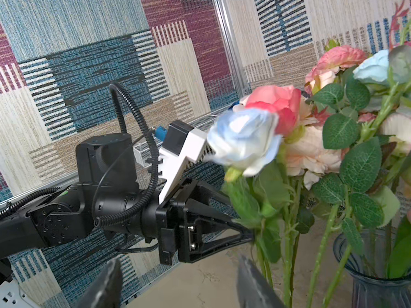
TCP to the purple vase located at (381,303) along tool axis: 12.8 centimetres.
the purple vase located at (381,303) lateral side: Right.
